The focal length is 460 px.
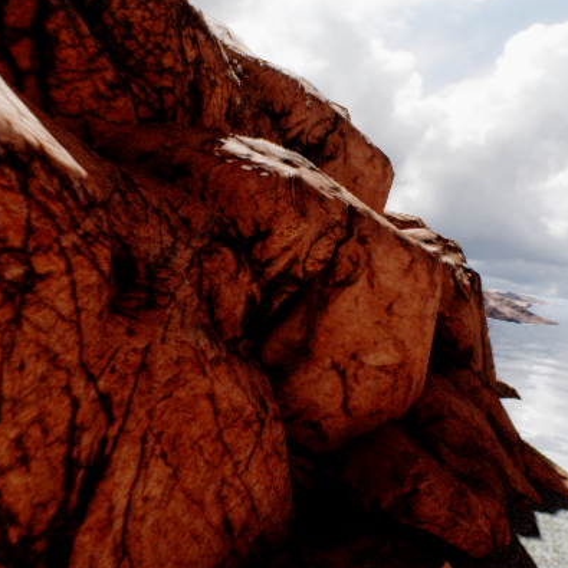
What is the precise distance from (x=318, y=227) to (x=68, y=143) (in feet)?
33.6

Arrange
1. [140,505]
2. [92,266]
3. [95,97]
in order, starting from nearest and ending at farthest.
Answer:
[92,266] < [140,505] < [95,97]

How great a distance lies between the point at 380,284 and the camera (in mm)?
21546

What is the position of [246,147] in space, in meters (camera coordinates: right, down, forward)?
(-1.65, -6.25, 20.66)

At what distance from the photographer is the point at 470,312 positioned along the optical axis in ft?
104

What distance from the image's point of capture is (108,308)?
36.0 ft

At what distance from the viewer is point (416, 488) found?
1796cm

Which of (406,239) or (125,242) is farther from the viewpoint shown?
(406,239)

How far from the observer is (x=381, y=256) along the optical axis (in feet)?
71.4

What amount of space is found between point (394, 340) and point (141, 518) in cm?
1392

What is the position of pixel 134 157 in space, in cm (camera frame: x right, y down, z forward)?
(-529, -456, 1644)

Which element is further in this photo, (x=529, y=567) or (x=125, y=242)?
(x=529, y=567)

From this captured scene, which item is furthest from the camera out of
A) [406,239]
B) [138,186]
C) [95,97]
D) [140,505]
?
[406,239]

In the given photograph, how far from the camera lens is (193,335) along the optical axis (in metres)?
13.3

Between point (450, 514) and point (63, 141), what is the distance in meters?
18.1

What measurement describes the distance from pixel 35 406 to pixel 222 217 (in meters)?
9.06

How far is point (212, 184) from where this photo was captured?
16.7 m

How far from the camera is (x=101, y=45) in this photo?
51.4 feet

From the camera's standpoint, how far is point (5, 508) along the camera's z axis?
328 inches

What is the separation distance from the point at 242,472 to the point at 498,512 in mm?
11928

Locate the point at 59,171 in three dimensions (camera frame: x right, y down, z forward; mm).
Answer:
(-4356, -2220, 9104)

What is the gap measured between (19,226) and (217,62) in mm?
16567

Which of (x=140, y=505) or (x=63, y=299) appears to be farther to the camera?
(x=140, y=505)
